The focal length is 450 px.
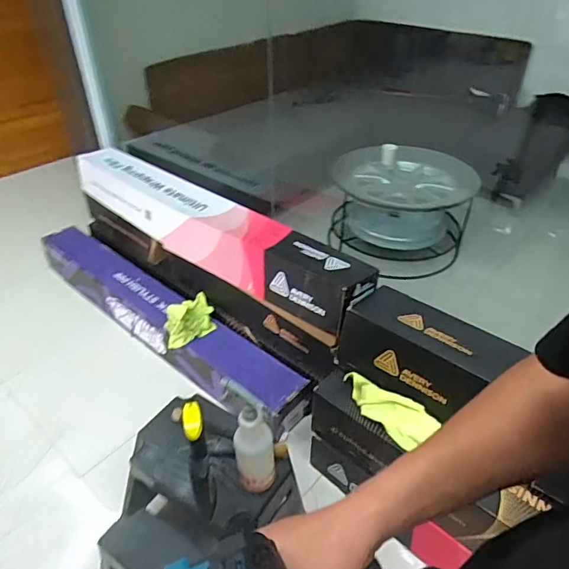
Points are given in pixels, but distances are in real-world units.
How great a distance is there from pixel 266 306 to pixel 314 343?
208mm

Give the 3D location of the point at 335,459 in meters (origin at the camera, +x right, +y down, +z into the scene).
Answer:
(0.158, 0.545, 1.413)

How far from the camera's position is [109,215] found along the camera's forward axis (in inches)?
85.67

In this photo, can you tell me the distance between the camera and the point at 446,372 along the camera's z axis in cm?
117.3

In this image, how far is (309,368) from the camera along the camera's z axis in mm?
1599

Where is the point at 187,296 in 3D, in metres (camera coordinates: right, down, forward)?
(-0.425, 0.053, 1.976)

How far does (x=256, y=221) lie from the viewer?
157.2cm

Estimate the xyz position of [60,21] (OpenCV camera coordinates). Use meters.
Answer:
(-1.175, -1.376, 2.370)

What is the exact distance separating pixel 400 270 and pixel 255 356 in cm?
104.5

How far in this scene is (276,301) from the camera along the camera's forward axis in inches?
59.52

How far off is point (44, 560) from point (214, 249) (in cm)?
108.7

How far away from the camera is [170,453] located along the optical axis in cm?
113.6

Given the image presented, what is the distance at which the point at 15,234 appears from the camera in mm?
2412

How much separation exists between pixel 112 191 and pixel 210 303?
0.71 meters

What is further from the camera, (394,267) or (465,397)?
(394,267)

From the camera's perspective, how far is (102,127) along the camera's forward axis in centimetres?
225.1

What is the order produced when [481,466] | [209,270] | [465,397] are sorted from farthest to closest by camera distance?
[209,270] > [465,397] > [481,466]

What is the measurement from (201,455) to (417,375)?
596 millimetres

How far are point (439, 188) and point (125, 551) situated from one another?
2.03 meters

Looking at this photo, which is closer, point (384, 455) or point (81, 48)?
point (384, 455)

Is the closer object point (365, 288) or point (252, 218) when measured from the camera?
point (365, 288)

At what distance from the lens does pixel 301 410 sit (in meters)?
1.64

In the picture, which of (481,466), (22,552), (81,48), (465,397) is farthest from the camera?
(81,48)
